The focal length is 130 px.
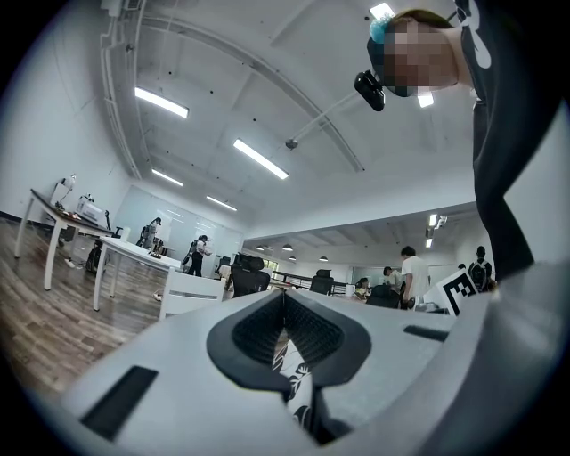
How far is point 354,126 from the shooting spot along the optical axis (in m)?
1.879

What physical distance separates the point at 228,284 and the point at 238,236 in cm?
257.5

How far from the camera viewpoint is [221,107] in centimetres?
205.6

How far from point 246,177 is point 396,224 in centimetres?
586.0

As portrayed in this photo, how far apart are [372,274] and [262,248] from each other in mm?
5585

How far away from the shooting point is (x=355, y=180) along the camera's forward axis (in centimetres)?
275.1

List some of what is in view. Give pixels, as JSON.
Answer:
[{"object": "printed fabric", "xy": [298, 384]}]

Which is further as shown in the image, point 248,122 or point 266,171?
point 266,171

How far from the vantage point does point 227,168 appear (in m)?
3.974

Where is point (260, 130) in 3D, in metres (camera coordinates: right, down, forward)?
(-0.502, -2.095, 2.546)

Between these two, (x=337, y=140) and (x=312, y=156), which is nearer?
(x=337, y=140)

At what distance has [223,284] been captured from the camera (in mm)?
793

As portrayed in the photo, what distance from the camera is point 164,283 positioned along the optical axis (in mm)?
2282

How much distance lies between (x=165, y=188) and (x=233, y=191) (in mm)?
2770

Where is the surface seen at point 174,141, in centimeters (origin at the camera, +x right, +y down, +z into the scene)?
(-328.2, -256.2, 295.6)

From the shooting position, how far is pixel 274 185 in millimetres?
4380

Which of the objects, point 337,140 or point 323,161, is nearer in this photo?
point 337,140

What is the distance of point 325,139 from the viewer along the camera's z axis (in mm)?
2410
